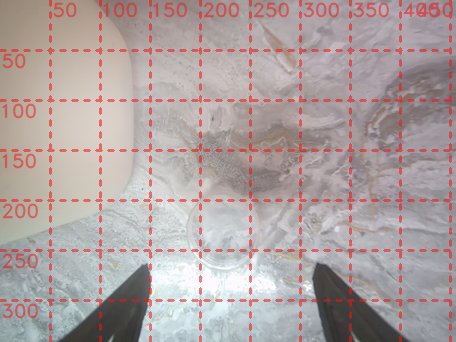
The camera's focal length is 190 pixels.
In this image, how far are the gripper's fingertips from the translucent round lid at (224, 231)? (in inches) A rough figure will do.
3 inches
